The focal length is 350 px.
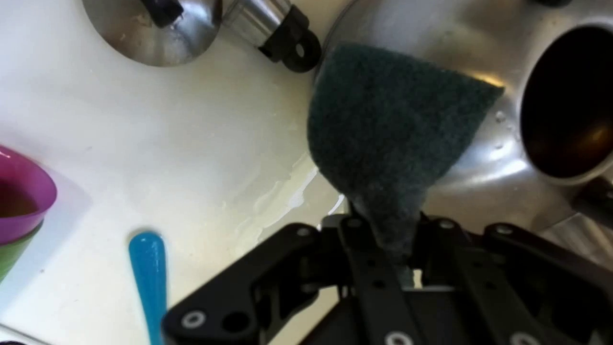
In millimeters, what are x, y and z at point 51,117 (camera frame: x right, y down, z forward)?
(-153, -34, 210)

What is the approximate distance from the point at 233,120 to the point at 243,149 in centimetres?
2.1

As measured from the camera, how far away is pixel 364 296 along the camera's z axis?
0.083 meters

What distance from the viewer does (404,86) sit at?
136 mm

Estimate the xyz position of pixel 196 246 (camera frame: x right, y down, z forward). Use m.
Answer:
(-0.081, 0.052, 0.254)

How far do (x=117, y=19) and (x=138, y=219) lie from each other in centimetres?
12.5

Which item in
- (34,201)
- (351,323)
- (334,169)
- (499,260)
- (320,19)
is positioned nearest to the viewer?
(351,323)

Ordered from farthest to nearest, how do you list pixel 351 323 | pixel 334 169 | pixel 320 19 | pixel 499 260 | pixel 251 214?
1. pixel 251 214
2. pixel 320 19
3. pixel 334 169
4. pixel 499 260
5. pixel 351 323

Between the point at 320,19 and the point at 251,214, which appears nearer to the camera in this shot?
the point at 320,19

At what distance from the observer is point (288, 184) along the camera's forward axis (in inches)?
10.41

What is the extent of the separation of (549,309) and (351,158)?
78 millimetres

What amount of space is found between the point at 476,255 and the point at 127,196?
21.4 cm

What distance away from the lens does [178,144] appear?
0.769ft

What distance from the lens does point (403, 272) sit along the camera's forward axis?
0.129 m

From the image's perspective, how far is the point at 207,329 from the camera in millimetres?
80

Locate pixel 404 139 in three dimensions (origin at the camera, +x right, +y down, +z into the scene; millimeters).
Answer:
(36, -13, 133)

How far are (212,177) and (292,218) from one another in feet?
0.226

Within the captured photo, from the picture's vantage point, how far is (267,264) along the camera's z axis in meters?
0.103

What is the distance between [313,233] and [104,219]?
0.581 feet

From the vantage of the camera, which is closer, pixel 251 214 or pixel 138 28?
pixel 138 28

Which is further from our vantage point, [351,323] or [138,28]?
[138,28]

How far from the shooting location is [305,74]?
248 millimetres

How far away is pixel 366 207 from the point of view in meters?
0.133
